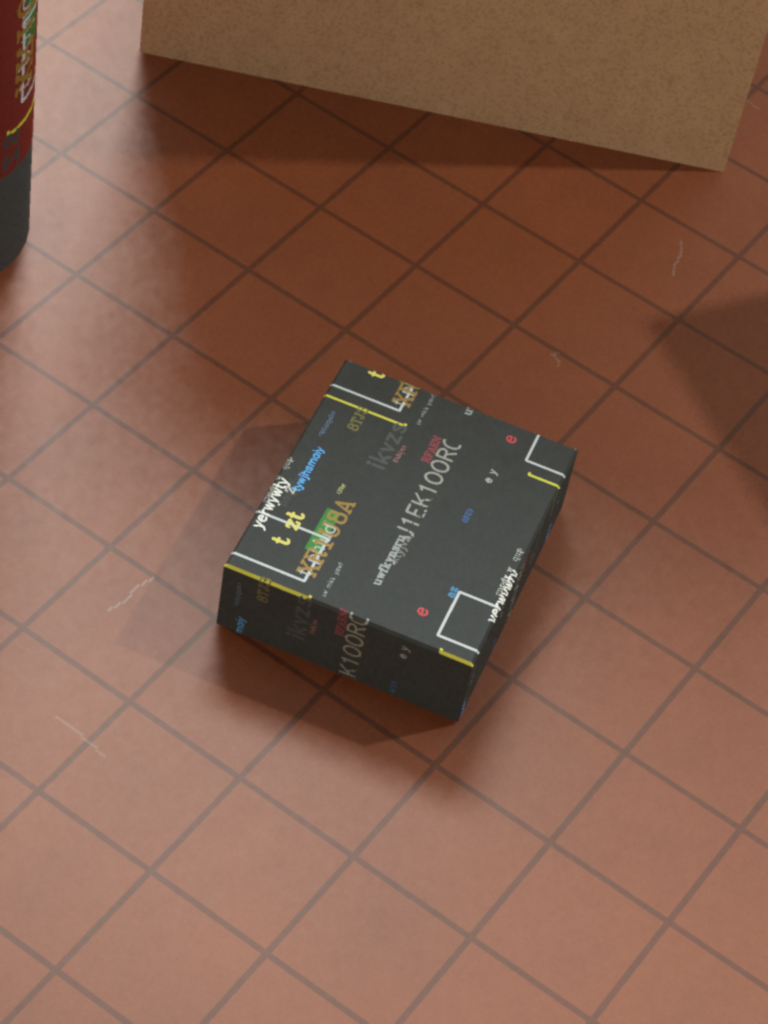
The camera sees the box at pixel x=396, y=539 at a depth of 743 millimetres.
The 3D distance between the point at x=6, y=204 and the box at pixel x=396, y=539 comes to 166 millimetres.
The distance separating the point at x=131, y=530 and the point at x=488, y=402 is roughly 122 millimetres.
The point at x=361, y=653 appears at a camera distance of 734 millimetres.
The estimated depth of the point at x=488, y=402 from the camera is 817 millimetres.
